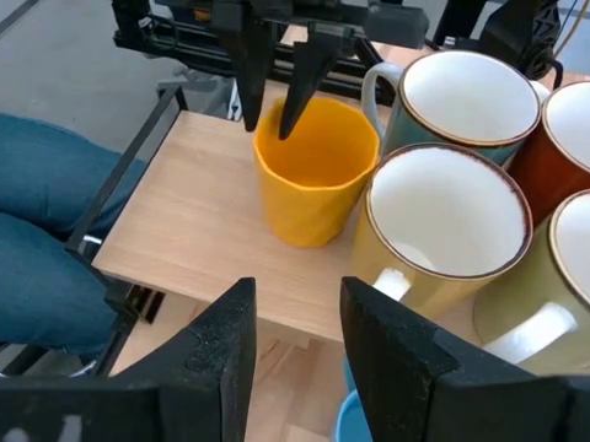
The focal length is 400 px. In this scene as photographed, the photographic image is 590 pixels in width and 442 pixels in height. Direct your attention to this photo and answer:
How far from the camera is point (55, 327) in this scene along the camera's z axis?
61.5 cm

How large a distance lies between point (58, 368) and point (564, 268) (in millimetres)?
1314

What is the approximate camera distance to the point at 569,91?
0.917 feet

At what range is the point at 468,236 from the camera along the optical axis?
0.743 ft

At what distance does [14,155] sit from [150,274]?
471 millimetres

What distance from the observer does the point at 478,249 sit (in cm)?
22.0

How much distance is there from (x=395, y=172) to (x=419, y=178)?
0.016 meters

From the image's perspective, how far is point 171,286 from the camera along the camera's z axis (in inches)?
13.04

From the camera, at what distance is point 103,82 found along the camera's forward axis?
170.6cm

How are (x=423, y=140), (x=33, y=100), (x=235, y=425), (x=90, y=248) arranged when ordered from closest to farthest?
(x=235, y=425) → (x=423, y=140) → (x=90, y=248) → (x=33, y=100)

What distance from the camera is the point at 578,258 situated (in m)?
0.220

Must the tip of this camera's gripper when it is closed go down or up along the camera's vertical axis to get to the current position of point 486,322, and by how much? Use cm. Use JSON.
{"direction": "down", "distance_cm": 5.3}

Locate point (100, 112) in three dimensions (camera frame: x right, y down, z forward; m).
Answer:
(-0.822, -0.458, 1.611)

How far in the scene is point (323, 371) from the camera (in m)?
0.437

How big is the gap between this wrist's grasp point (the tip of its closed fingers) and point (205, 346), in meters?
0.048

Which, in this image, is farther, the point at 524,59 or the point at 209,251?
the point at 524,59

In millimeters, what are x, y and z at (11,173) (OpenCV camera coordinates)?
(-469, -78, 618)

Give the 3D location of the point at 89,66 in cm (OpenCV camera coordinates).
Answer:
(-95.0, -71.1, 175.4)

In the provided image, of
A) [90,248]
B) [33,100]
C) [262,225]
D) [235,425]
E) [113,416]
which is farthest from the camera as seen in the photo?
[33,100]

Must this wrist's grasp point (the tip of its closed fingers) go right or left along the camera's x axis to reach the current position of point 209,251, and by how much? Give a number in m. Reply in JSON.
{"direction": "left", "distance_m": 0.079}

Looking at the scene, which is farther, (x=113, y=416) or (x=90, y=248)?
(x=90, y=248)

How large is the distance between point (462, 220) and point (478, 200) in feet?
0.060

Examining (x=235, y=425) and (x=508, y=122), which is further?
(x=508, y=122)

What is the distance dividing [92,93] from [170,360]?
1.912 meters

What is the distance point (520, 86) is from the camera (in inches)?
11.37

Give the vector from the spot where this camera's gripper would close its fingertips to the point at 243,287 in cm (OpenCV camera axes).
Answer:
(-1.5, -0.3, -1.3)

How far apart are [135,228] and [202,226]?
6.1cm
